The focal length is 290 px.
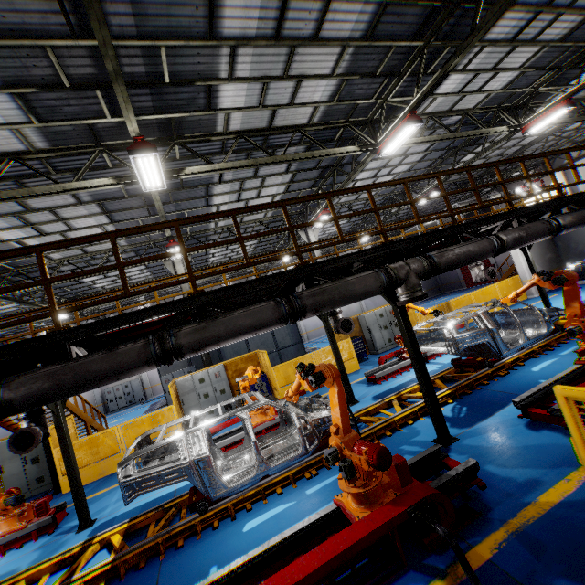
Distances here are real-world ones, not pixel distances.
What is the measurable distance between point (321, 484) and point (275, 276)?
13.8ft

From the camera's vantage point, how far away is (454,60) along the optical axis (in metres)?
7.11

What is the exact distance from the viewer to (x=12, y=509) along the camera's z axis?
7328mm

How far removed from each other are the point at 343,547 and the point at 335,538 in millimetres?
186

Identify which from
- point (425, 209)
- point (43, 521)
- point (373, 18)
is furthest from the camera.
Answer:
point (425, 209)

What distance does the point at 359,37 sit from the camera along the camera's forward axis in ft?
23.0

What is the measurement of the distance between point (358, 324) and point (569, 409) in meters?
14.3

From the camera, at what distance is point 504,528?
368 cm

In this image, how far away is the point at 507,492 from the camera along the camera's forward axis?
420cm

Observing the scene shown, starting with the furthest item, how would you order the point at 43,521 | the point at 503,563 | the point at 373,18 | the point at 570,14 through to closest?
1. the point at 570,14
2. the point at 43,521
3. the point at 373,18
4. the point at 503,563

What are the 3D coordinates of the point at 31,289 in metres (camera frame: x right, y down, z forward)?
(-11.65, -0.14, 13.05)

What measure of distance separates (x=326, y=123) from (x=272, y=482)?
1043 cm

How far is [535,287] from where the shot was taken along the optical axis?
17141 millimetres

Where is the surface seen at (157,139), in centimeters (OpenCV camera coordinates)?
(-375, -426, 813)

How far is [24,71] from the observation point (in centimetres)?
544

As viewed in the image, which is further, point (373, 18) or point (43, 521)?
point (43, 521)

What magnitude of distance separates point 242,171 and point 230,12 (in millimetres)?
5760

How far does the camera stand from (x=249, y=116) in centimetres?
845

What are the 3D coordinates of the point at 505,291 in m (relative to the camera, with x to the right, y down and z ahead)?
(12.45, -0.08, 17.14)

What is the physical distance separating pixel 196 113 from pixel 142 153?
2235mm

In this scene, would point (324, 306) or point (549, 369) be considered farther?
point (549, 369)

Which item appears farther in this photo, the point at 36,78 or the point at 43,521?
the point at 43,521

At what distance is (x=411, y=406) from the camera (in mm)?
7367
